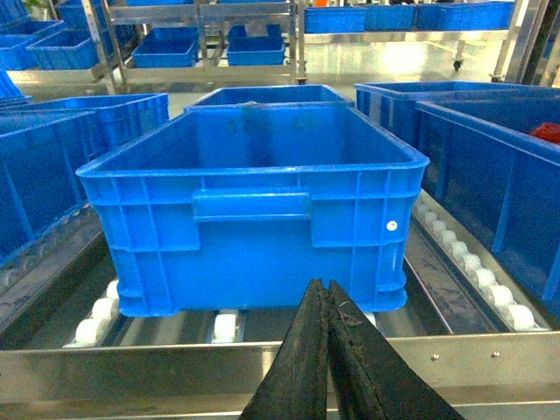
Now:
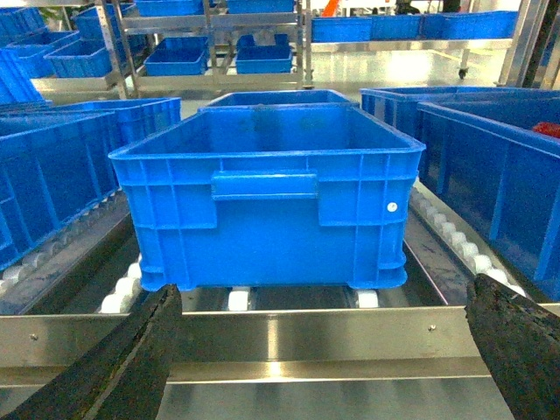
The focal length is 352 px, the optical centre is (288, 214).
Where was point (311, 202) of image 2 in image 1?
[302, 222]
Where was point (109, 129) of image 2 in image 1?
[89, 130]
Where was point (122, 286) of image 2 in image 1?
[99, 309]
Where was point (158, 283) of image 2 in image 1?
[137, 308]
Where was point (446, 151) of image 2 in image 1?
[446, 154]
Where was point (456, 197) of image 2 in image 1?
[456, 202]
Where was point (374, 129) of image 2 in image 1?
[371, 133]
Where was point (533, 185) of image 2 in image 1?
[542, 199]
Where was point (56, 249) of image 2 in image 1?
[30, 264]
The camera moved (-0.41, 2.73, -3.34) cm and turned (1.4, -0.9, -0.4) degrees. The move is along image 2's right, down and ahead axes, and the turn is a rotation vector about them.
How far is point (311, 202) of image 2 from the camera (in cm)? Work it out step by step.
Match in image 1: (302, 222)
Lens distortion: small
Without the rotation = (302, 222) rotated by (-1.4, 0.9, 0.4) degrees = (307, 231)
Parallax in y = 231 - 202 = 29 px
Pixels from centre = 231 - 214 = 17 px
Depth = (focal length * move down - pixels from centre * move ahead) / parallax = (352 * 2.73 - 17 * (-3.34)) / 29 = (960.96 - (-56.78)) / 29 = 1017.74 / 29 = 35.1 cm
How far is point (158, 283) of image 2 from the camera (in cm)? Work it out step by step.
Match in image 1: (137, 308)
Lens distortion: small
Without the rotation = (137, 308) rotated by (-1.4, 0.9, 0.4) degrees = (142, 316)
Parallax in y = 316 - 283 = 33 px
Pixels from centre = 316 - 214 = 102 px
Depth = (focal length * move down - pixels from centre * move ahead) / parallax = (352 * 2.73 - 102 * (-3.34)) / 33 = (960.96 - (-340.68)) / 33 = 1301.64 / 33 = 39.4 cm
